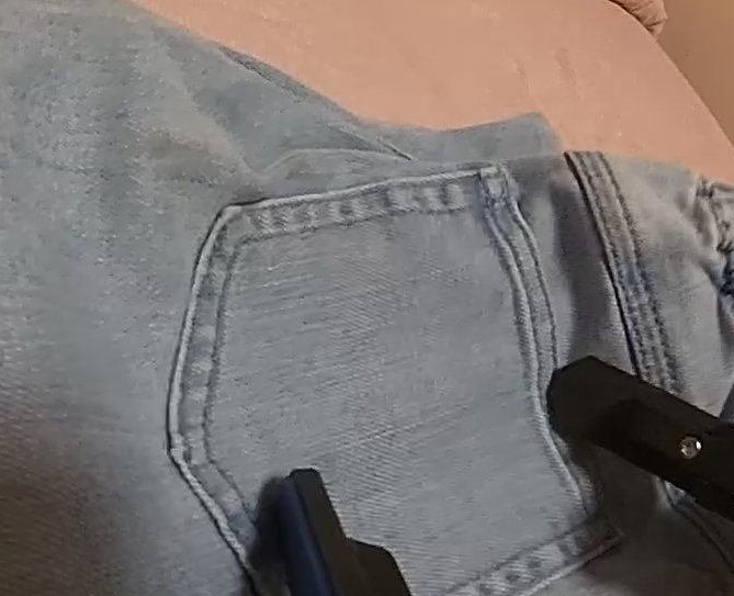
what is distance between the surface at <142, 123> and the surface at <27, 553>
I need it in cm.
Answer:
9.1
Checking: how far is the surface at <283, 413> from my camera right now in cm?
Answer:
12.8
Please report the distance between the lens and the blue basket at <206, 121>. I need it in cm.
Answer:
blue basket not visible
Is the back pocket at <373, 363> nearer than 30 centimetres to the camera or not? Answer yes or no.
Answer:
yes
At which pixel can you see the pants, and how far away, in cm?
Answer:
<66, 308>, 10.3 centimetres
